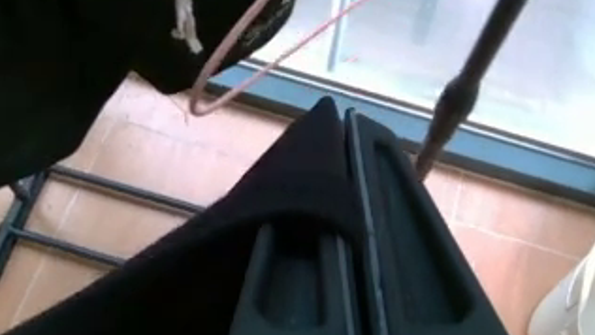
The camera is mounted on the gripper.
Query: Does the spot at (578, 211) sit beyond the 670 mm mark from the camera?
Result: Yep
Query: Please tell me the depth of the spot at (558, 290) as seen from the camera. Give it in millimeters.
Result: Roughly 1173 mm.
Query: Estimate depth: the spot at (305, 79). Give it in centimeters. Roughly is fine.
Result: It's 148 cm away.
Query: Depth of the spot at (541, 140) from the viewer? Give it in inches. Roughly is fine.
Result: Maybe 57 in.
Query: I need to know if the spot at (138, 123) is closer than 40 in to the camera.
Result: Nope
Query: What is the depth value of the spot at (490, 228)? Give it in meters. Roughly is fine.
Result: It's 1.39 m away.
